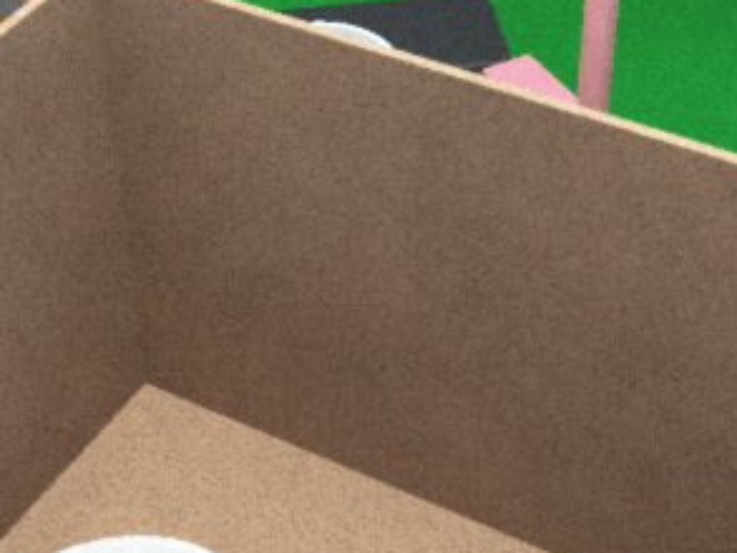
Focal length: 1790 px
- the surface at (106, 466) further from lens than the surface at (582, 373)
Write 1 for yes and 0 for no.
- 1
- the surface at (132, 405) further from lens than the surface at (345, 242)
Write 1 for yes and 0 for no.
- 1
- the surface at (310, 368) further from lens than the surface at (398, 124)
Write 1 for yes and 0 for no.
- 1
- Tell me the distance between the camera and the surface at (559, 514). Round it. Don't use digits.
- seventy centimetres
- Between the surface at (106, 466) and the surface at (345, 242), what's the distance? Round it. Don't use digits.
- sixteen centimetres
